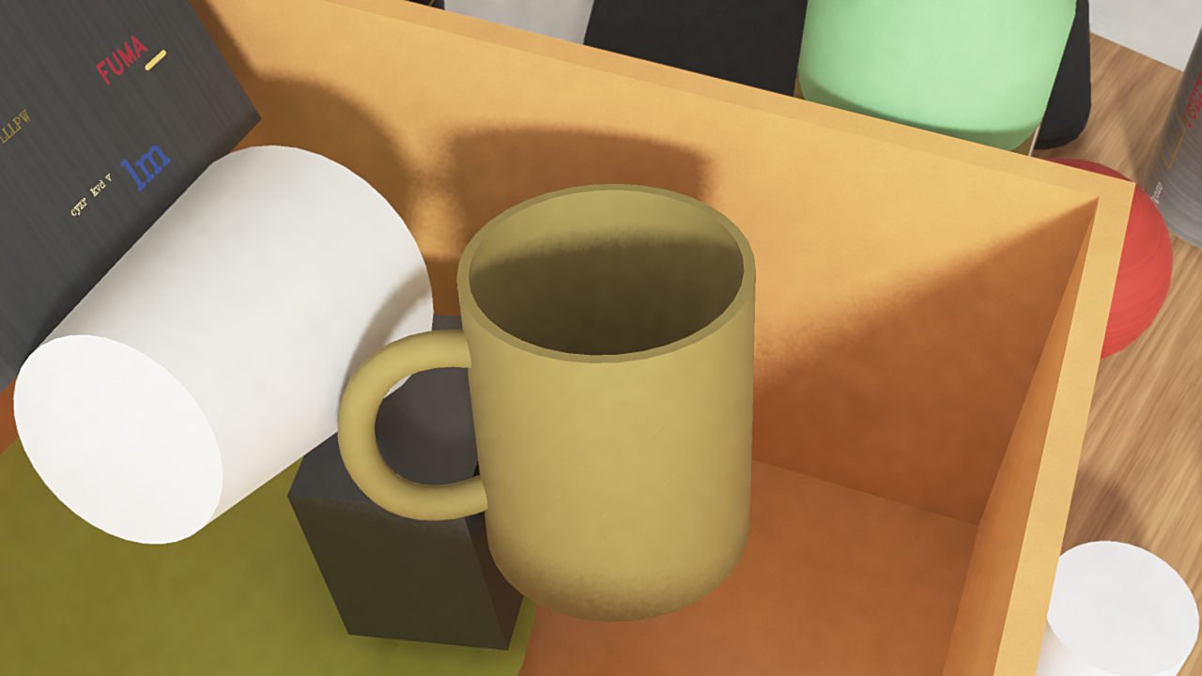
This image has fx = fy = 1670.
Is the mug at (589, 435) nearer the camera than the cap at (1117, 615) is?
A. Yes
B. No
A
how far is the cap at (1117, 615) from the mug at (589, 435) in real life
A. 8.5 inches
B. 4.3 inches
A
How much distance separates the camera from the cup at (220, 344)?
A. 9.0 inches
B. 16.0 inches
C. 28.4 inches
B
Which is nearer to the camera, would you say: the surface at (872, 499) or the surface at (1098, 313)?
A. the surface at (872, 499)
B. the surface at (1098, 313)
B
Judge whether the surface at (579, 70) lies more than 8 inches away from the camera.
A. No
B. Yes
B
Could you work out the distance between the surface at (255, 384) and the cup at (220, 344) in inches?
0.5 inches
